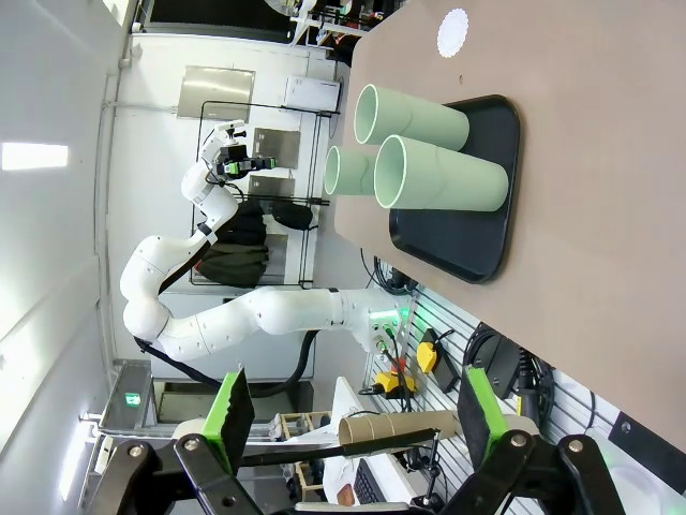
Which is further into the scene, the coaster @ (455, 32) or the spot at (74, 73)?
Answer:
spot at (74, 73)
Distance from camera: which is greater, the spot at (329, 201) or the tray @ (473, 247)?
Answer:
spot at (329, 201)
Distance of the coaster @ (455, 32) relative to the tray @ (473, 247)? Answer in feet. Just the number.
Answer:
1.2
Say whether the cups @ (438, 175) sits closer to the lens than the spot at (273, 490) does.
Answer:
yep
Camera-to-spot at (283, 104) range? Answer in feet. Just the number.
Answer:
13.3
What's the length of the vector from the cups @ (438, 175) to the spot at (283, 104)? Answer in feet. Just the number.
Answer:
13.4
